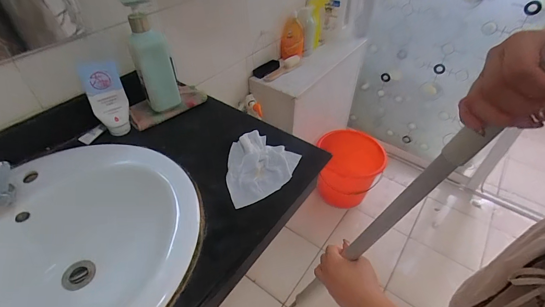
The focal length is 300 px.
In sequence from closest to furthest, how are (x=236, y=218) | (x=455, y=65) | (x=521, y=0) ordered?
1. (x=236, y=218)
2. (x=521, y=0)
3. (x=455, y=65)

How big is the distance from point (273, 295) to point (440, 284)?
714mm

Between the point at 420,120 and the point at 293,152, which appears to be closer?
the point at 293,152

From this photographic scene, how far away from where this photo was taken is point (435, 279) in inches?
50.48

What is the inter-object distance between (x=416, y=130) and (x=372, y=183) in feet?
1.378

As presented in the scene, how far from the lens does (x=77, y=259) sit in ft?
1.979

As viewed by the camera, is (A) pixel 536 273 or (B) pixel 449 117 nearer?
(A) pixel 536 273

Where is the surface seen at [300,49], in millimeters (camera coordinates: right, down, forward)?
(116, -432, 1238)

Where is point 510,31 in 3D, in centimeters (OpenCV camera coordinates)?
(88.8, -45.4, 111.2)

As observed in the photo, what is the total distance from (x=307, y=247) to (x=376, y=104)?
2.723 ft

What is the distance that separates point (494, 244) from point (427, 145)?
1.728 feet

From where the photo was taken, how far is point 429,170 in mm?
330

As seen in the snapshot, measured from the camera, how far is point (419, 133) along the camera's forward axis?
5.012 feet

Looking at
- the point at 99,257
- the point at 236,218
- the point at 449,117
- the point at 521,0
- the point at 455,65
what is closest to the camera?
the point at 236,218

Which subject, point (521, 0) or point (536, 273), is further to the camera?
point (521, 0)

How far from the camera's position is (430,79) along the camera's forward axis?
1370 millimetres

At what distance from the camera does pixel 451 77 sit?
1296 mm

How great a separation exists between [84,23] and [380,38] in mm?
1196

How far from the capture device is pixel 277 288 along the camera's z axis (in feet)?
3.855

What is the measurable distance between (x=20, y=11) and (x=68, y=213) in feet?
3.231

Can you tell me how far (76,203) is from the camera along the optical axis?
61.5 cm

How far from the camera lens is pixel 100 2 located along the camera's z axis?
2.471 ft

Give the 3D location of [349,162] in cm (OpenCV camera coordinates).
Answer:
(35.6, 4.2, 137.9)
